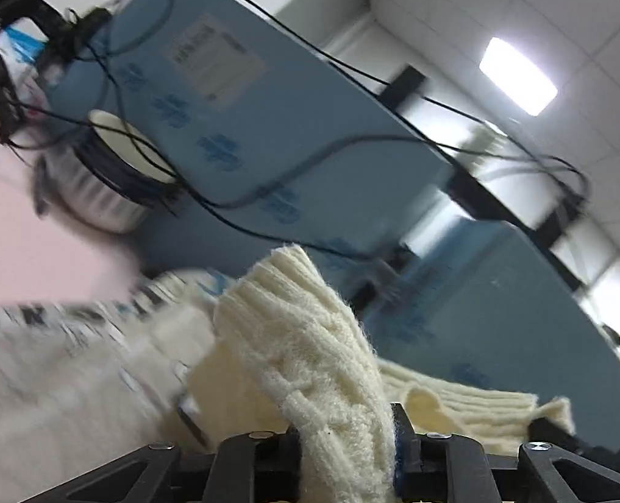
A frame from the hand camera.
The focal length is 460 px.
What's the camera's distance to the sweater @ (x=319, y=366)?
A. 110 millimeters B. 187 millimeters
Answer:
A. 110 millimeters
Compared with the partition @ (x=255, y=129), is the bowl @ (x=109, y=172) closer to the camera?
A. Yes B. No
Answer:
A. Yes
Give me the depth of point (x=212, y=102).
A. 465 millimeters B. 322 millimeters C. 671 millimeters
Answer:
A. 465 millimeters
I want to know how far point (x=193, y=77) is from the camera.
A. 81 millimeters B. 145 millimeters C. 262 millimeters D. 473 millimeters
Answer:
D. 473 millimeters
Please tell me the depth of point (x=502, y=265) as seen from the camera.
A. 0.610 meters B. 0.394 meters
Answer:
B. 0.394 meters
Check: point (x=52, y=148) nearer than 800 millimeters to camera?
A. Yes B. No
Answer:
A. Yes
